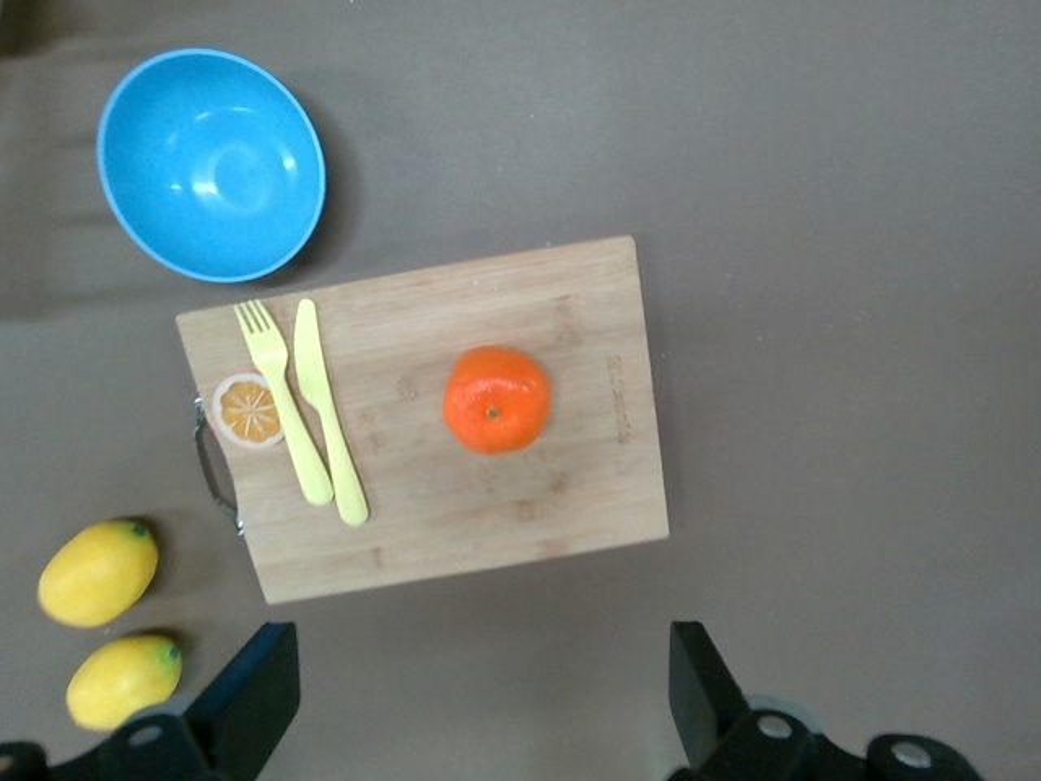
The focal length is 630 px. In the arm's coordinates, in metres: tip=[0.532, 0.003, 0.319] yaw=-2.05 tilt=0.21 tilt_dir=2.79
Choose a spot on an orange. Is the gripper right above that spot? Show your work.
Orange: at (496, 394)
Where the gripper would land: (498, 379)
Offset right in the image ~ -0.001 m
Offset up in the image ~ -0.009 m
Image right, in the arm's axes = (cos(yaw), sin(yaw)) = (cos(-2.05), sin(-2.05)) = (-0.461, -0.887)
Image up, in the arm's axes = (-sin(yaw), cos(yaw)) = (0.887, -0.461)
Move = offset right * image right + offset up * image up = -0.001 * (-0.461, -0.887) + (-0.009) * (0.887, -0.461) = (-0.008, 0.005) m
Goal = tip + move = (0.532, 0.003) + (-0.008, 0.005) = (0.524, 0.008) m
Length of the move = sqrt((-0.008)**2 + 0.005**2) = 0.009 m
Lined up (within 0.02 m)? 0.009 < 0.02, so yes
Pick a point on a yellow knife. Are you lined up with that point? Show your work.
Yellow knife: at (313, 375)
Where the gripper would land: (498, 379)
Offset right in the image ~ -0.134 m
Offset up in the image ~ -0.007 m
Image right, in the arm's axes = (cos(yaw), sin(yaw)) = (cos(-2.05), sin(-2.05)) = (-0.461, -0.887)
Image up, in the arm's axes = (-sin(yaw), cos(yaw)) = (0.887, -0.461)
Move = offset right * image right + offset up * image up = -0.134 * (-0.461, -0.887) + (-0.007) * (0.887, -0.461) = (0.056, 0.122) m
Goal = tip + move = (0.532, 0.003) + (0.056, 0.122) = (0.588, 0.125) m
Length of the move = sqrt(0.056**2 + 0.122**2) = 0.134 m
Lined up (within 0.02 m)? 0.134 >= 0.02, so no
